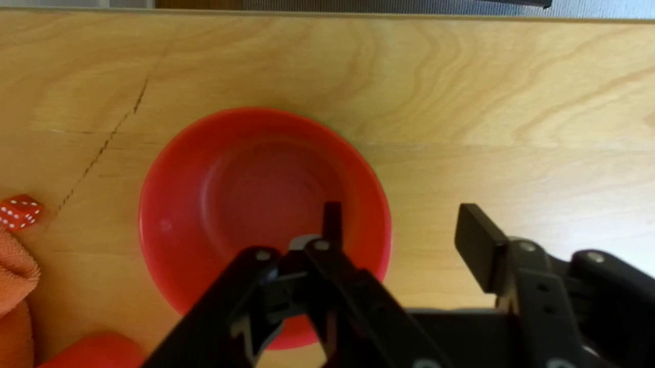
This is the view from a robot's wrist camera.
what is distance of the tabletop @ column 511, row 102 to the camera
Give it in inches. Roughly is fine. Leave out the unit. 8
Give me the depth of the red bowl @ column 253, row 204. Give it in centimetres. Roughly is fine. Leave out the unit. 22
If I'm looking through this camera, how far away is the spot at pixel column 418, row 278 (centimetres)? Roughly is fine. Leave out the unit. 23
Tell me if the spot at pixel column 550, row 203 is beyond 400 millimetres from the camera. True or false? False
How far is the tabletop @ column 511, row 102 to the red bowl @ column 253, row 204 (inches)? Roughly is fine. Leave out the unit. 6
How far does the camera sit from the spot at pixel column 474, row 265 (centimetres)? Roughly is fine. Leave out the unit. 15
